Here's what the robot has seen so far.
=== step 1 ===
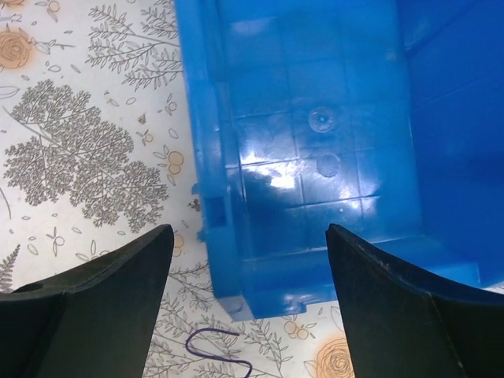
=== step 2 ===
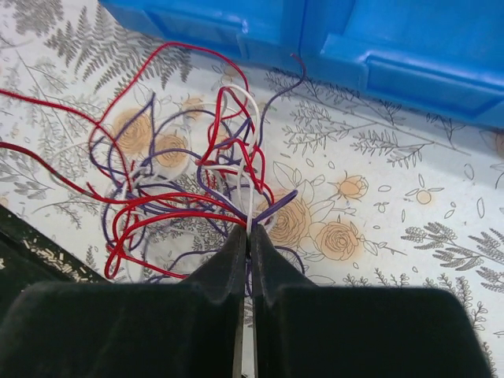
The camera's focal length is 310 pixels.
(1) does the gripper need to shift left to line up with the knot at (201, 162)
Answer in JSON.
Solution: {"result": true}
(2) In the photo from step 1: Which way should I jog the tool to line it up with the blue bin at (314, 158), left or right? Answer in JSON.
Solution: {"result": "right"}
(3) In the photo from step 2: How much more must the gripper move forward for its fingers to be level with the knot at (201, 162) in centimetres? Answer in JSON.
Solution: {"result_cm": 8.3}
